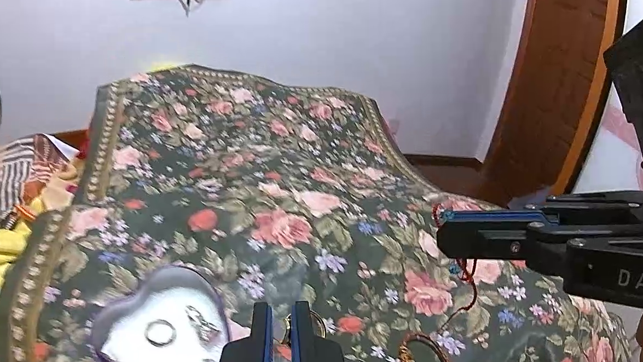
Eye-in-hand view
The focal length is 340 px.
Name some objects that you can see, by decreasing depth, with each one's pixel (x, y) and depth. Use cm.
- silver earring: [207, 332]; 21.6 cm
- silver ring: [160, 333]; 21.2 cm

